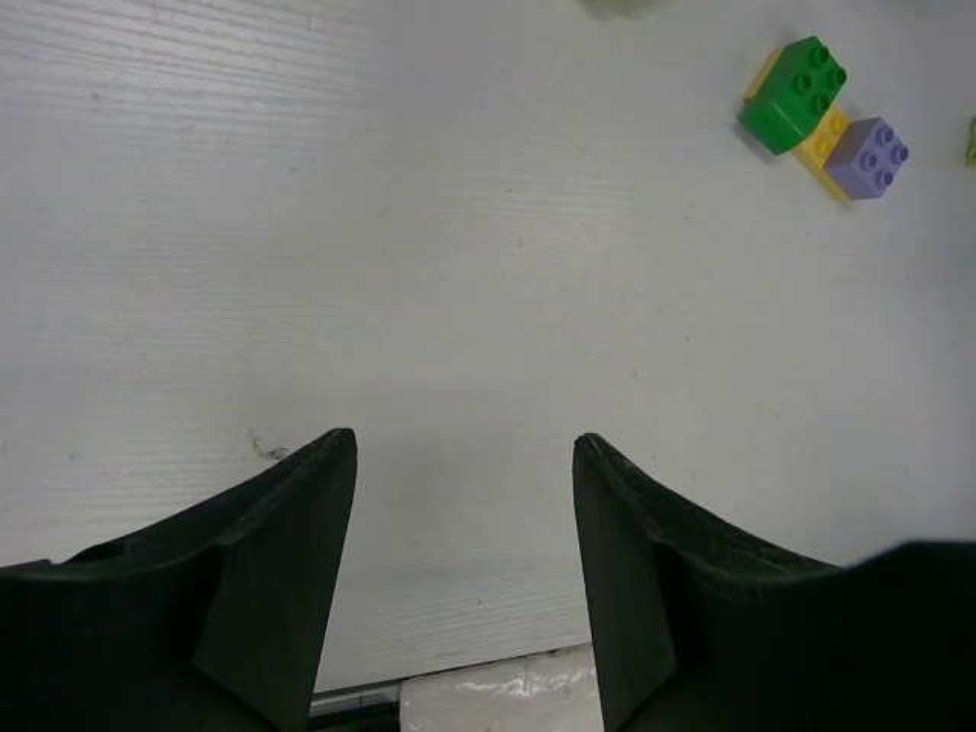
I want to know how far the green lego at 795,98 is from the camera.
approx. 11.9 inches
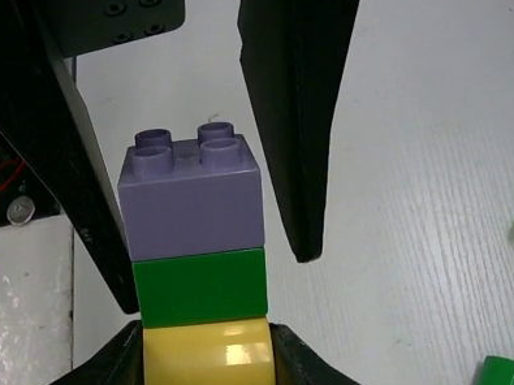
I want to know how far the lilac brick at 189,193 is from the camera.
approx. 4.5 inches
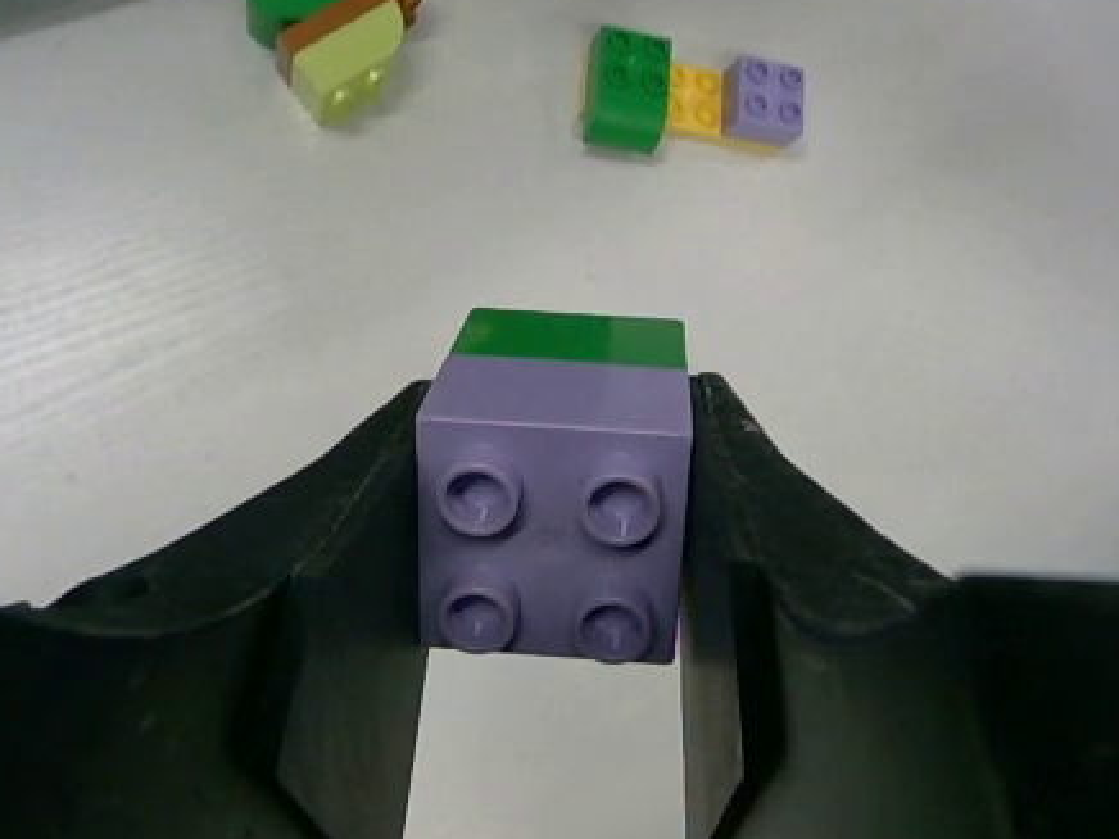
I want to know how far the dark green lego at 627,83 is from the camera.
approx. 16.3 inches
